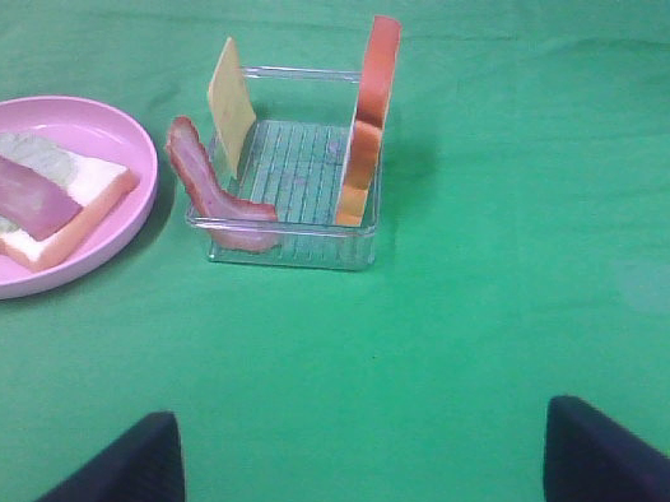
**As pictured, are the gripper fingers to the right or the left of the bread slice at (101,184)?**
right

**right or left: to end up in the horizontal centre of the frame, which way does the bacon strip at (7,187) move?**
right

**Looking at this image, if the gripper moves 19cm forward, will the fingertips travel beyond the bread slice at (101,184)?**
nope

